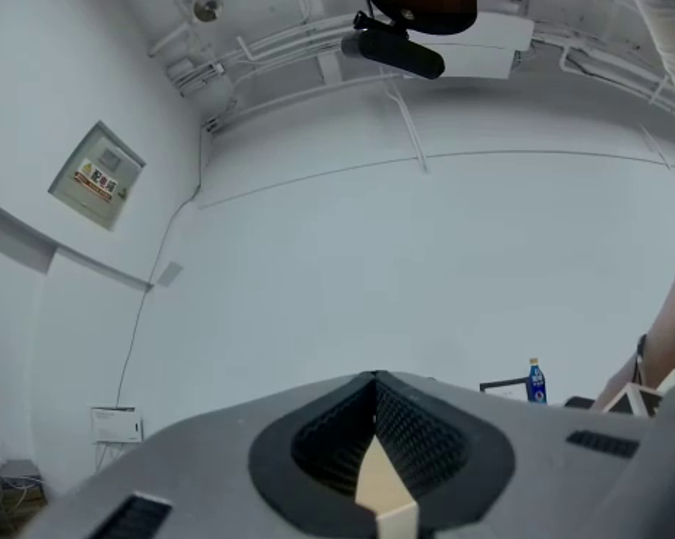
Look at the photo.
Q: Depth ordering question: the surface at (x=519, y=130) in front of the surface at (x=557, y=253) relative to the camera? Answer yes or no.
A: No
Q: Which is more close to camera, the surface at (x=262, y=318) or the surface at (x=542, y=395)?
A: The surface at (x=542, y=395) is closest.
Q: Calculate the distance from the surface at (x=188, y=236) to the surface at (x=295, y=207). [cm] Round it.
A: approx 92 centimeters
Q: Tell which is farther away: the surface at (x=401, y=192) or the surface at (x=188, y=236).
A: The surface at (x=188, y=236) is the more distant one.
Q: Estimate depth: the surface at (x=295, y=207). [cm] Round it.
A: It's 130 centimeters away.
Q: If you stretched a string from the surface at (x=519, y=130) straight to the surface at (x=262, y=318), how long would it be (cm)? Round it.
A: About 206 centimeters apart.
